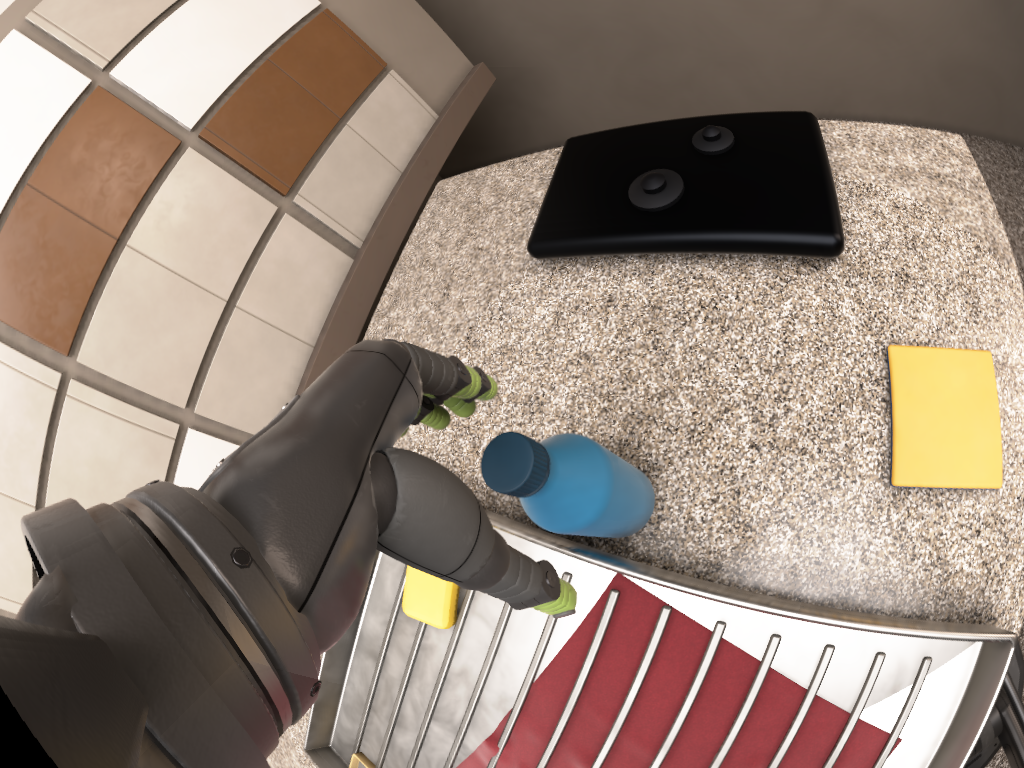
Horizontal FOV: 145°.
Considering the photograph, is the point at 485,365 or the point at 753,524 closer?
the point at 753,524

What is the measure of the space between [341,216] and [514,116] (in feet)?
4.899

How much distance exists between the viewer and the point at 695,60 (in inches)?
45.52

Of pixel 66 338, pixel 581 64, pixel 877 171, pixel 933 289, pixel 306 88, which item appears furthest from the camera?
pixel 581 64

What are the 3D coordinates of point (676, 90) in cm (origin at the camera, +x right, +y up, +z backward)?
(72.1, 128.7, -134.2)

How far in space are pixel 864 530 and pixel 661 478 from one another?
19.9 cm

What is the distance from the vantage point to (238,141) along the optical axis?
1.863 feet

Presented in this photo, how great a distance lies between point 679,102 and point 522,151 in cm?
95.3

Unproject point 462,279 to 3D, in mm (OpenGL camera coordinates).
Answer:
(-78, 165, -620)

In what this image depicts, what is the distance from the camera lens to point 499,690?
0.340 meters

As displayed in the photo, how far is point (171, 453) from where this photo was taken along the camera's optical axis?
55.7cm

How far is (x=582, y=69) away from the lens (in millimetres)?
1403

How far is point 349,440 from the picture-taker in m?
0.089

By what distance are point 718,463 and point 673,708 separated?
0.228m

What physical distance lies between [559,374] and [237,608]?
0.423 metres

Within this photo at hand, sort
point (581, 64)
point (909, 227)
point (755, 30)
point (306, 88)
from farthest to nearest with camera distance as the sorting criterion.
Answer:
point (581, 64) > point (755, 30) > point (306, 88) > point (909, 227)

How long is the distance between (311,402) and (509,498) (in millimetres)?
361

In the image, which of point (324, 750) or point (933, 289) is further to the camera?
point (324, 750)

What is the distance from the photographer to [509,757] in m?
0.298

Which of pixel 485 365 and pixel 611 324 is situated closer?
pixel 611 324

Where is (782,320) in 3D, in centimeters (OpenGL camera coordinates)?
(26.6, 6.2, -33.2)

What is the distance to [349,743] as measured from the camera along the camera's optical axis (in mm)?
401

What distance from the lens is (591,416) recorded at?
1.362 ft
